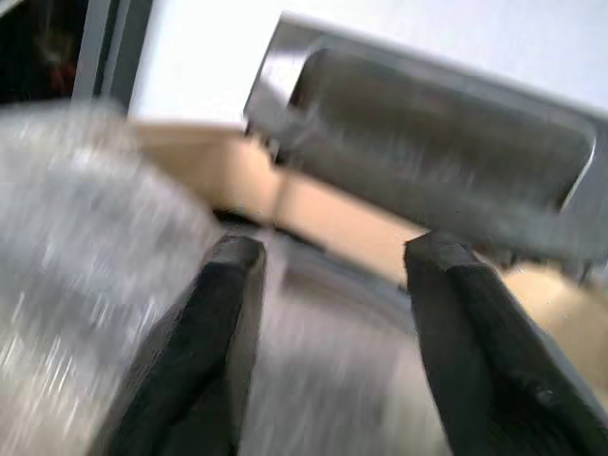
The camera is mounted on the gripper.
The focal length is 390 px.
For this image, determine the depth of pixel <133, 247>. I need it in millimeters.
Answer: ~154 mm
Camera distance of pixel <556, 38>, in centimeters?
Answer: ~47.2 cm
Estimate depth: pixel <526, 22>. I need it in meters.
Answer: ~0.476 m
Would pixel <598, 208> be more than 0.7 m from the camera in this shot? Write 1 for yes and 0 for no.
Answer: 0
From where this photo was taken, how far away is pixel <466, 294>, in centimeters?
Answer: ~6.7 cm
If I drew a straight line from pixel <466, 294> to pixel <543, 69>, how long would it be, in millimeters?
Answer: ~536 mm
